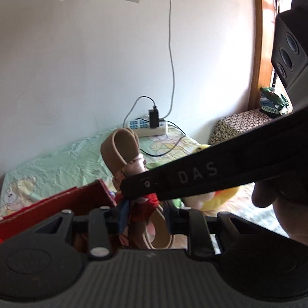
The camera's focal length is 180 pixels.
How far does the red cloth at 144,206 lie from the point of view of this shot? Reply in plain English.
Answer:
The estimated depth of the red cloth at 144,206 from the camera is 12.7 centimeters.
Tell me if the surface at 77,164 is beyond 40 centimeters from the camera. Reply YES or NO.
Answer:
YES
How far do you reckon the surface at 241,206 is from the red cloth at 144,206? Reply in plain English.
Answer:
The straight-line distance between the surface at 241,206 and the red cloth at 144,206 is 37.1 centimeters.
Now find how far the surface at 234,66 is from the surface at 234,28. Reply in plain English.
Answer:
The segment joining the surface at 234,28 and the surface at 234,66 has a length of 27.5 centimeters.
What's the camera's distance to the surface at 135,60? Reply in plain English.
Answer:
The picture puts the surface at 135,60 at a depth of 65.8 centimeters.
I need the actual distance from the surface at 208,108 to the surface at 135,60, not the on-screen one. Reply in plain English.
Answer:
The vector from the surface at 208,108 to the surface at 135,60 has a length of 57.9 centimeters.
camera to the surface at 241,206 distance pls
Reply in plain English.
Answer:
The camera depth at the surface at 241,206 is 39.9 centimeters.
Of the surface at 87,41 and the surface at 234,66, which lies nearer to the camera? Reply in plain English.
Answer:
In this photo, of the surface at 87,41 and the surface at 234,66, the one closer to the camera is the surface at 87,41.
